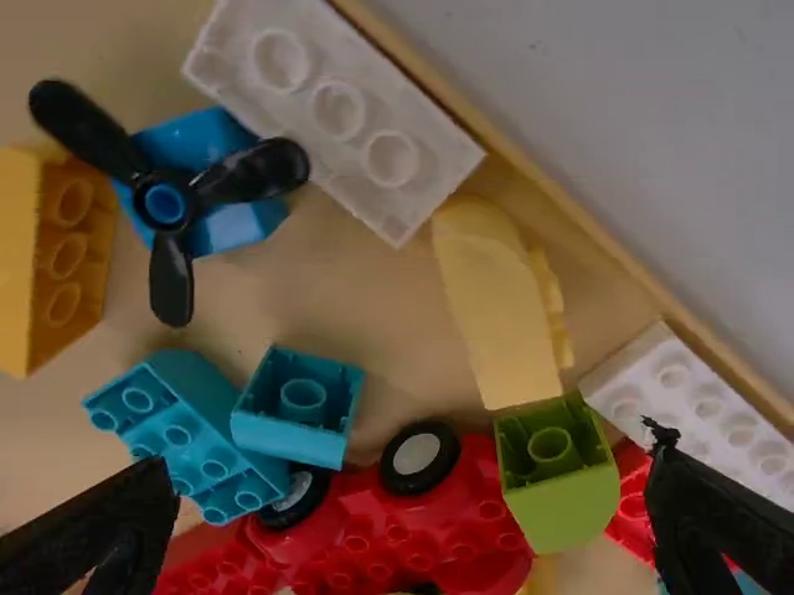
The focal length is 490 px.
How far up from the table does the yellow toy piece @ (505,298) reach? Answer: As it sits, the yellow toy piece @ (505,298) is 33 millimetres tall.
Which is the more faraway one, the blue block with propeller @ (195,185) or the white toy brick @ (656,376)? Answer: Comparing the white toy brick @ (656,376) and the blue block with propeller @ (195,185), the more distant object is the white toy brick.
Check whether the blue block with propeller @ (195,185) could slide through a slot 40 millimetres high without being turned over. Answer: yep
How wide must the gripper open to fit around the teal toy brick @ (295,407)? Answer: The teal toy brick @ (295,407) is roughly 32 millimetres across.
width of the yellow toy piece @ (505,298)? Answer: A grasp on the yellow toy piece @ (505,298) requires a jaw opening of about 25 millimetres.
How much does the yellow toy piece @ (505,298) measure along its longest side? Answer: The span of the yellow toy piece @ (505,298) along its longest direction is 53 millimetres.
